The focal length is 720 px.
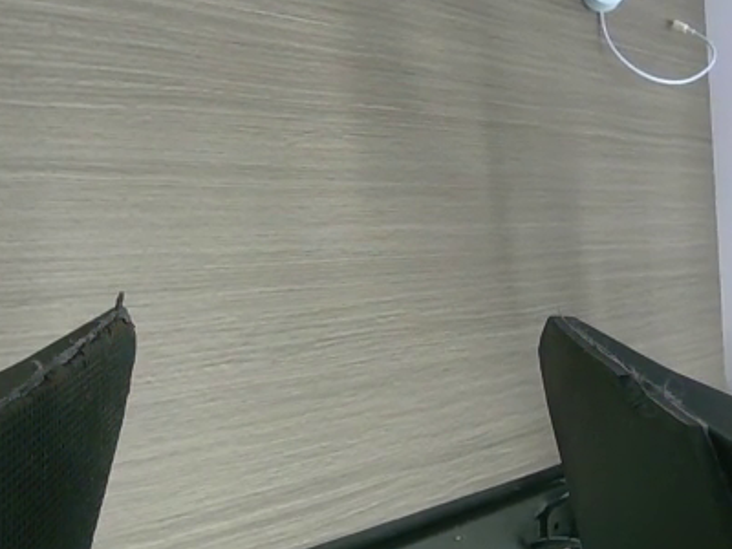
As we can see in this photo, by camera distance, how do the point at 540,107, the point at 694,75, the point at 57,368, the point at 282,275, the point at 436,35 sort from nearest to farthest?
the point at 57,368 → the point at 282,275 → the point at 436,35 → the point at 540,107 → the point at 694,75

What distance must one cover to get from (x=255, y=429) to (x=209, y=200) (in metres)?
0.137

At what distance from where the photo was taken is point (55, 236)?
35.5 centimetres

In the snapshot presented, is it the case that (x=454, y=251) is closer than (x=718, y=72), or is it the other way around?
(x=454, y=251)

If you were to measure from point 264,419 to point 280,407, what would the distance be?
13mm

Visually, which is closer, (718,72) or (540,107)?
(540,107)

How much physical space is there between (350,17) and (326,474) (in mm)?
300

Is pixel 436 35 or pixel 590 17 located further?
pixel 590 17

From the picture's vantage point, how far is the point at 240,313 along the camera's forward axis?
1.384 ft

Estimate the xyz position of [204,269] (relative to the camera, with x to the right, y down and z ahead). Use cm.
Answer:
(-9.2, -0.3, 40.7)

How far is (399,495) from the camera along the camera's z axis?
19.68 inches

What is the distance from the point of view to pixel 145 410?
38.5cm

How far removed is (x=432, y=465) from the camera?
20.49 inches

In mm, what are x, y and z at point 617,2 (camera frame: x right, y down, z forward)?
(228, -247, 638)

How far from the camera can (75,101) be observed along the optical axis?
0.361 m

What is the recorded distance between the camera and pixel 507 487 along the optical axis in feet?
1.886

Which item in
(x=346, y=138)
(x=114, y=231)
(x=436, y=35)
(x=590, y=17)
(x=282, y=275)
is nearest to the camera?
(x=114, y=231)

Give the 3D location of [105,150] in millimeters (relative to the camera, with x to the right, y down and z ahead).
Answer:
(-137, -65, 371)

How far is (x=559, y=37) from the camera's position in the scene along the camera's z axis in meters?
0.623

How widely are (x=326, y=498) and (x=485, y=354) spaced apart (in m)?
0.171

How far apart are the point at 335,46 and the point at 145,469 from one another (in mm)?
284

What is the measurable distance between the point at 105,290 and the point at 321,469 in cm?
17.9

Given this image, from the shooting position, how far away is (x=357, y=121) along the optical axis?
0.478 m
